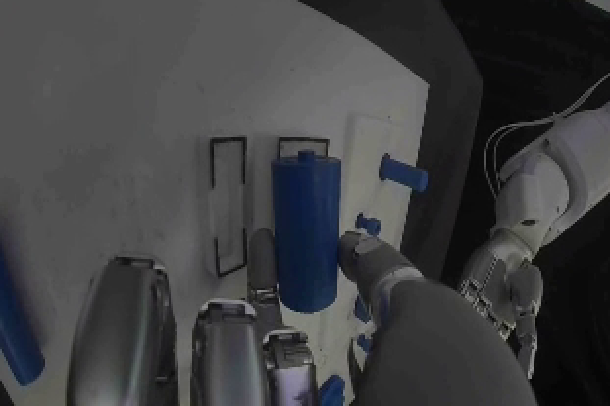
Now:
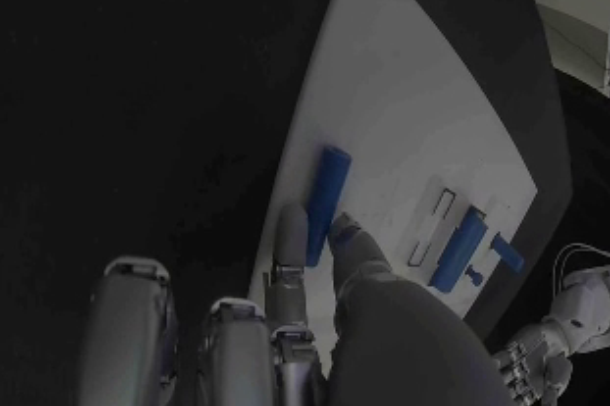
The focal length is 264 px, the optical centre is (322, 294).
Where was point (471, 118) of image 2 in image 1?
[240, 22]
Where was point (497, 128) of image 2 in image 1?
[308, 18]
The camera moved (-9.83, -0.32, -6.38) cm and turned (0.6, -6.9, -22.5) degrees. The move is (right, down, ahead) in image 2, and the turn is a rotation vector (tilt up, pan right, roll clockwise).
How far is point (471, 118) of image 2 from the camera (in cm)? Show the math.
Same point in image 1: (240, 22)
Lens distortion: too large to triangulate
Depth ≈ 16.6 cm
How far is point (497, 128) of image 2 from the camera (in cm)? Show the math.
Same point in image 1: (308, 18)
Lens distortion: too large to triangulate
Depth ≈ 18.8 cm
